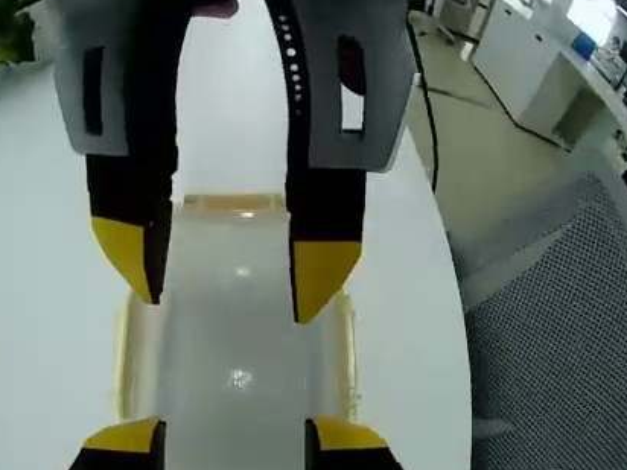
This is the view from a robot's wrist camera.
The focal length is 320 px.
In terms of distance from the camera, by what margin does the surface at (250, 85) exceed the container seen at (236, 374)?
15.1 cm.

In three-dimensional space, how far apart are the surface at (419, 344) and the container seen at (236, 374)?
13.8 cm.

the camera and the surface at (190, 329) less than 30 cm apart? Yes or no?
Yes.

the surface at (44, 98) further than 10 cm from cam
Yes or no?
Yes.

